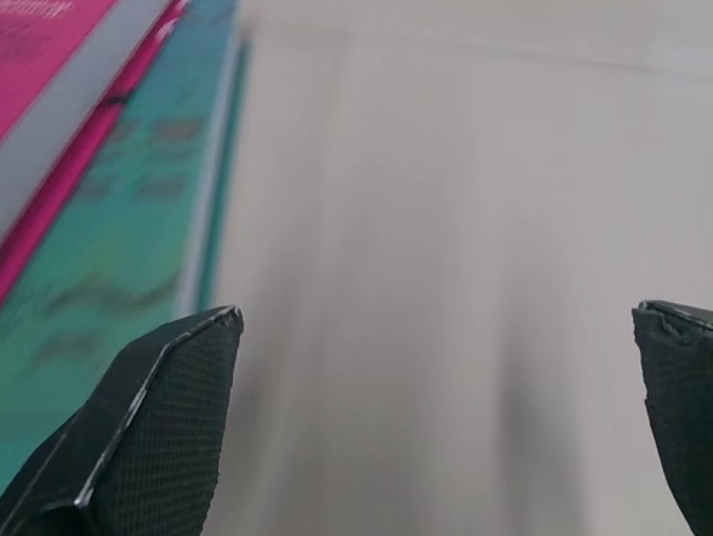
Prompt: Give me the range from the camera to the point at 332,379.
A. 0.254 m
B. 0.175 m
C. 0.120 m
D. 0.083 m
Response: B.

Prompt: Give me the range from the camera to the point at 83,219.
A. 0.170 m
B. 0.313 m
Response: A.

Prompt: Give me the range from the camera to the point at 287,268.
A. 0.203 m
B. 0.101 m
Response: A.

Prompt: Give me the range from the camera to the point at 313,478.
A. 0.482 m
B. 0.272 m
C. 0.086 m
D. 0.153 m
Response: D.

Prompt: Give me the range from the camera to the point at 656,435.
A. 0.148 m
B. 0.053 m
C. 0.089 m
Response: C.

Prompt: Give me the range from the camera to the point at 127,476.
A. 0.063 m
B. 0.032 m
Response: A.

